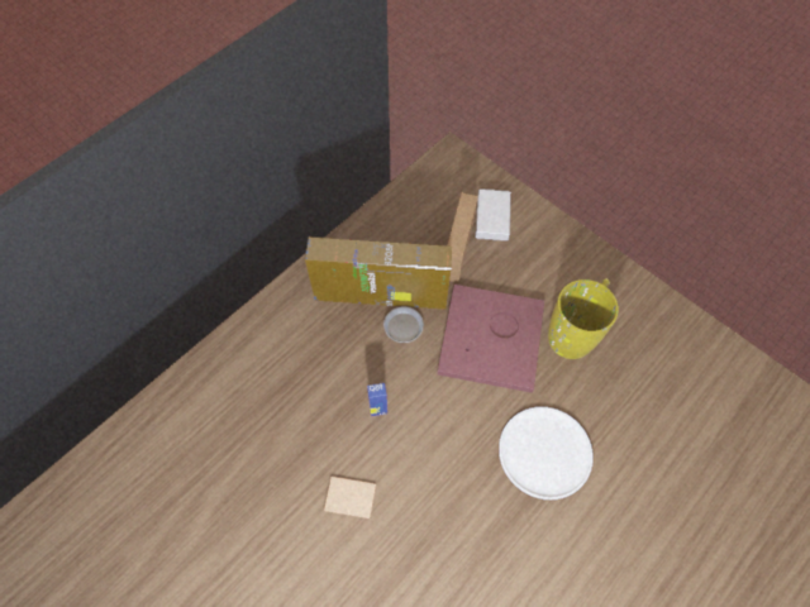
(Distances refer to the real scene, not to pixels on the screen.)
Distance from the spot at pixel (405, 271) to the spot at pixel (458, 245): 11.2 cm
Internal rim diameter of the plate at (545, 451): 13.1 cm
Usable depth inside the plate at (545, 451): 0.9 cm
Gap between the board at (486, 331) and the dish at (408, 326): 3.5 cm
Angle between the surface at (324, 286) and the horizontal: 90 deg
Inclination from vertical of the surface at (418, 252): 90 deg
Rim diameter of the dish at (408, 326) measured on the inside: 6.1 cm
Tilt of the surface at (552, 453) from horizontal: 0 deg
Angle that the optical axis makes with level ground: 62 deg
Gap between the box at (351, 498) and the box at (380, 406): 10.0 cm
